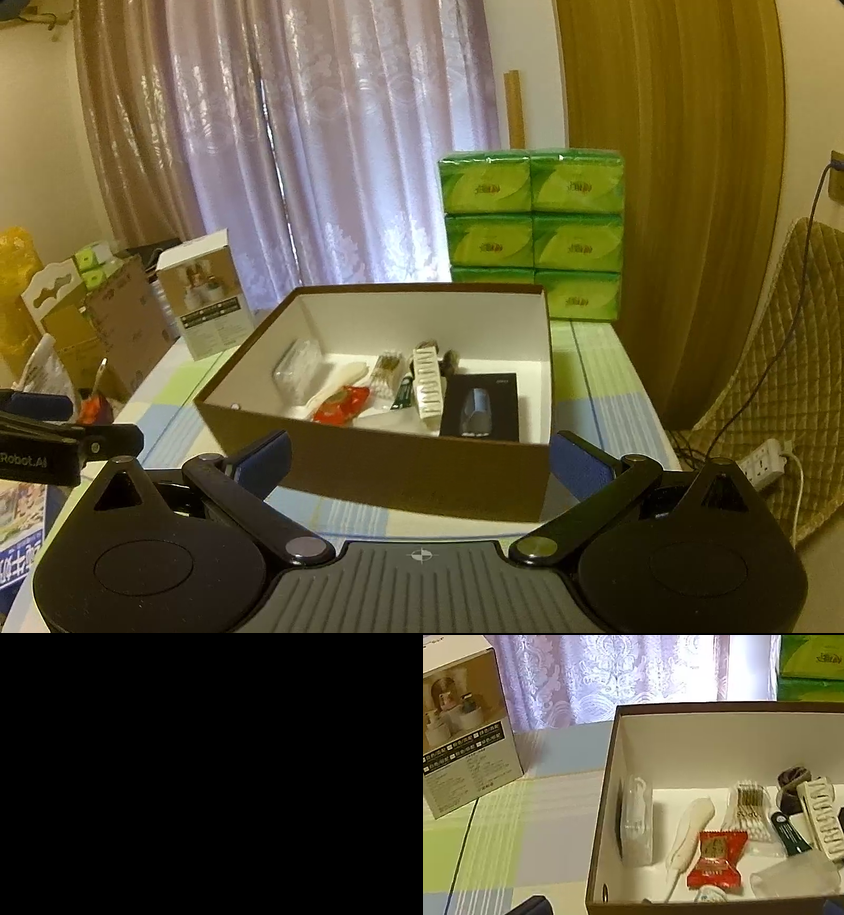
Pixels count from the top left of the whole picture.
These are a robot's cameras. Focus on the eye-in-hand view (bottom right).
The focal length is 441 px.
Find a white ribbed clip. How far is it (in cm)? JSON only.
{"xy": [825, 819], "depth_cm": 42.5}
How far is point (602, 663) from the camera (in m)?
1.425
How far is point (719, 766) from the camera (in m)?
0.502
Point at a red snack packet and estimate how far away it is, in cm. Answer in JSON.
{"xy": [719, 858], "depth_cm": 41.4}
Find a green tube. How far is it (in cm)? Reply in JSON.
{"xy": [789, 834], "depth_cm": 44.5}
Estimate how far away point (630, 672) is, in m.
1.460
